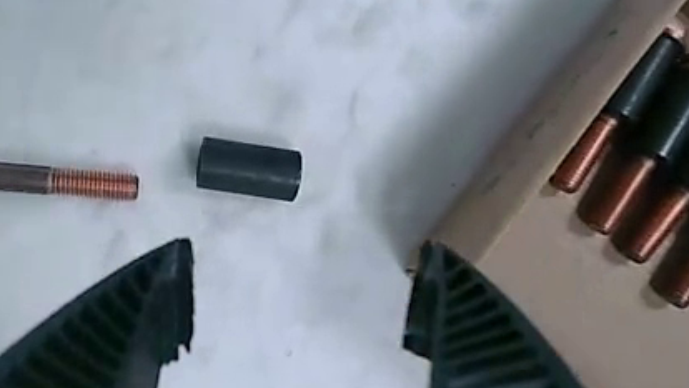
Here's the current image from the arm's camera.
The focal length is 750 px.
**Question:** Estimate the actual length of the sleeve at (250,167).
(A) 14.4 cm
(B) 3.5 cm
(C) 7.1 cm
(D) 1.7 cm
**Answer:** B

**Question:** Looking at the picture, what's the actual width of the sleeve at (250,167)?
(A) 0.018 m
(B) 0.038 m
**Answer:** A

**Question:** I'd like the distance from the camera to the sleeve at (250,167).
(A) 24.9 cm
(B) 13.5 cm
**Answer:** A

